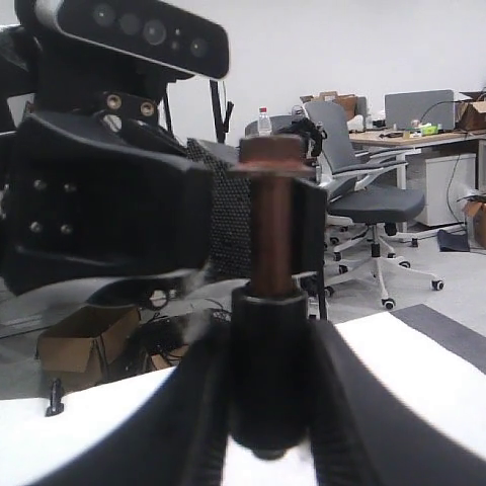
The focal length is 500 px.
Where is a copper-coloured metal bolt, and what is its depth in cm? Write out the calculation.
Location: (270, 159)
Opposite edges: (268, 137), (291, 293)
Apparent size = √((291 - 268)² + (293 - 137)²) = 158 px
True size ≈ 3.4 cm
Distance from the camera = focal length · true size / apparent size = 500 · 3.4 / 158 = 10.8 cm
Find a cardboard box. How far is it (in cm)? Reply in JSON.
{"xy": [79, 348], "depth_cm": 190.2}
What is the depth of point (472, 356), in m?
0.675
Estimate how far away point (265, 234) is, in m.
0.107
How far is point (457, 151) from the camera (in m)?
3.559
